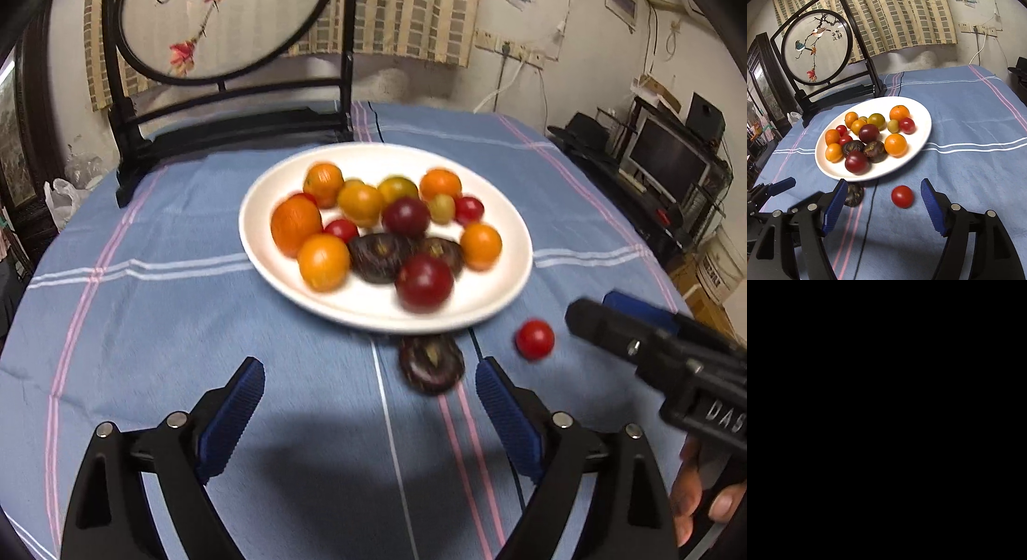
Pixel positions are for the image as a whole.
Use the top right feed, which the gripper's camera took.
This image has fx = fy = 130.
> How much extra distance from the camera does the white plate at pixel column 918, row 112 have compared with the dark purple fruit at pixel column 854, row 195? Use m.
0.098 m
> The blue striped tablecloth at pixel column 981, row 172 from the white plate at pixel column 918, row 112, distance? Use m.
0.179 m
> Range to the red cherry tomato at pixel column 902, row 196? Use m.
0.157 m
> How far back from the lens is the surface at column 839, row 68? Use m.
0.381 m
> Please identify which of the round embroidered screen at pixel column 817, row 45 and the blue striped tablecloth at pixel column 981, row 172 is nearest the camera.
the blue striped tablecloth
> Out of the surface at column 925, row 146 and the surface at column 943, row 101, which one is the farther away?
the surface at column 943, row 101
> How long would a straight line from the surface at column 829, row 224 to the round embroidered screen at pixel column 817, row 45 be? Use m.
0.496 m
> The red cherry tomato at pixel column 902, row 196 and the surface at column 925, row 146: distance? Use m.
0.106 m
